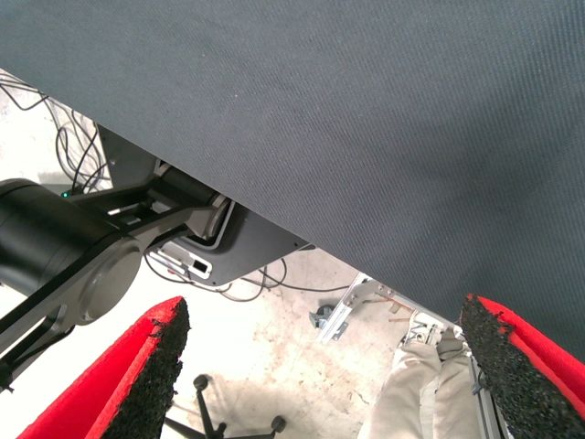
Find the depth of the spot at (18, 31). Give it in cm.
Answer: From the lens, the spot at (18, 31) is about 14.2 cm away.
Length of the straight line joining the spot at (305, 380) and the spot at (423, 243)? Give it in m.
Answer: distance from the spot at (305, 380) to the spot at (423, 243) is roughly 1.478 m
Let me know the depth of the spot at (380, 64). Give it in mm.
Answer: The distance between the lens and the spot at (380, 64) is 110 mm.
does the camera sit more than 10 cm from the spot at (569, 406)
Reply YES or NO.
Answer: NO
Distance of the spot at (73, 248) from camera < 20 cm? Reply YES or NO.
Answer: NO
